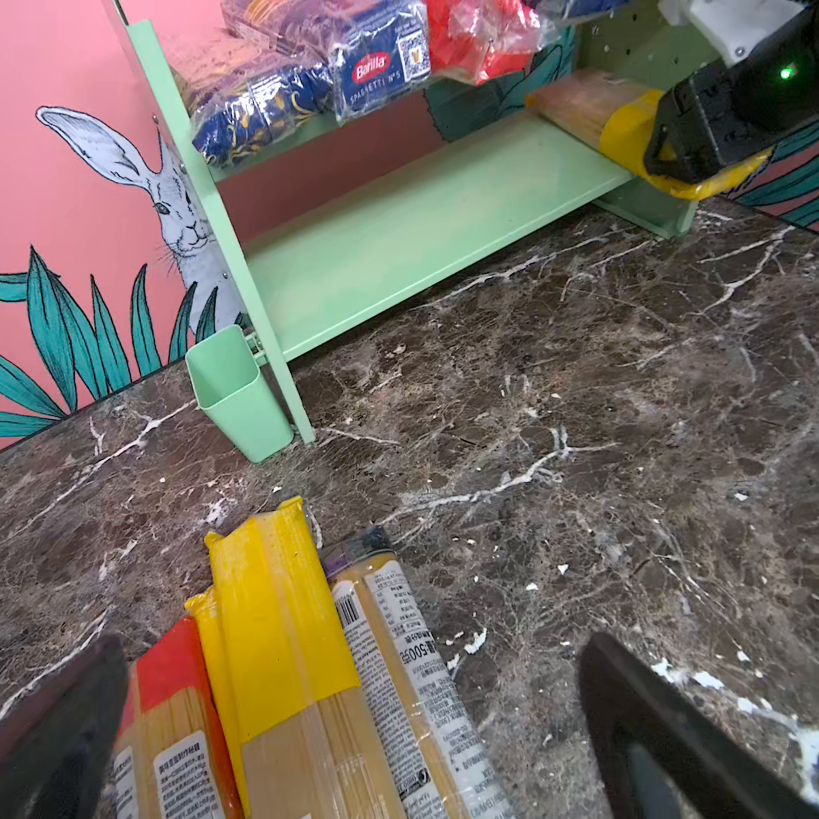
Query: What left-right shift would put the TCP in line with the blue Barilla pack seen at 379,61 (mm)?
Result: 20 mm right
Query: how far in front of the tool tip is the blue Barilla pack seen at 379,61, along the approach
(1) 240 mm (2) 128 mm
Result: (1)
